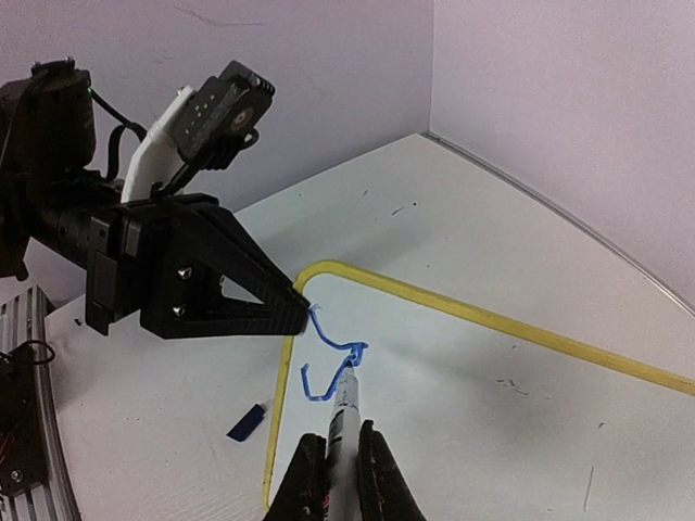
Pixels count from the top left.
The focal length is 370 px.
**Question:** What's the range from the camera to the short blue scribble at (355, 350) in cm? Leave out the unit.
**Answer:** 18.4

**Question:** How far from the camera would you say the marker at (343, 413) is in cm? Leave out the unit.
**Answer:** 11.2

**Question:** Can you see whether the surface at (363, 71) or the surface at (27, 227) is farther from the camera?
**Answer:** surface at (363, 71)

**Question:** The surface at (471, 271) farther than the surface at (37, 178) by in cm? Leave out the unit.
**Answer:** 26.9

**Question:** Estimate the camera's range to the surface at (630, 344). (Unit: cm) Leave out the unit.
**Answer:** 33.5

